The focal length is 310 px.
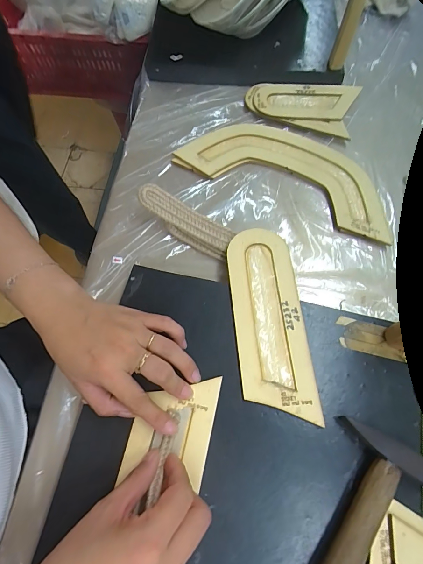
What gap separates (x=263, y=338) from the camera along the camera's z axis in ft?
1.01

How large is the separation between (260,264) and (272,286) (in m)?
0.03

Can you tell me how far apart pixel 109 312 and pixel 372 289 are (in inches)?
11.07

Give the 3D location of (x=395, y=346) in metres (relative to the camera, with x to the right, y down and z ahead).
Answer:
(0.182, 0.064, 0.306)

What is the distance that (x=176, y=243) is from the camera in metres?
0.37

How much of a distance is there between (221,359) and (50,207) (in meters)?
0.66

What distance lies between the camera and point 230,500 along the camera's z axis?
26.0 centimetres

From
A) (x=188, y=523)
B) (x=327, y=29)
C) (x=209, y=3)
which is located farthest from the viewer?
(x=327, y=29)

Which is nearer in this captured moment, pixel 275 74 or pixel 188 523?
pixel 188 523

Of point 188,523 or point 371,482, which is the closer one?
point 188,523

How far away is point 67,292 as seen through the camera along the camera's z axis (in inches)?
11.16

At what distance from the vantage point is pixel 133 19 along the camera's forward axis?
2.565 feet

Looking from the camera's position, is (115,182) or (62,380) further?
(115,182)

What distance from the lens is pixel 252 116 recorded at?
44.3 centimetres

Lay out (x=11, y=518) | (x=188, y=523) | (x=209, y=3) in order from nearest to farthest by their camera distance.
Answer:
1. (x=188, y=523)
2. (x=11, y=518)
3. (x=209, y=3)

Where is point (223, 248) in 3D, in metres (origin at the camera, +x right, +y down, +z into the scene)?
(0.014, -0.039, 0.357)

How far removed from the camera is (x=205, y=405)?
284 mm

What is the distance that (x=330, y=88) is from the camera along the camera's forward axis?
45.4 centimetres

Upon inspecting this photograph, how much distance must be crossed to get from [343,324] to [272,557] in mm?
208

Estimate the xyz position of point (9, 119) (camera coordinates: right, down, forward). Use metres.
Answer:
(-0.379, -0.305, 0.580)

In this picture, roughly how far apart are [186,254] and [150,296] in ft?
0.23

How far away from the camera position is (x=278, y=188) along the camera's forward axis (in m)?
0.41

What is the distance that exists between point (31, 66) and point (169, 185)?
81.2cm
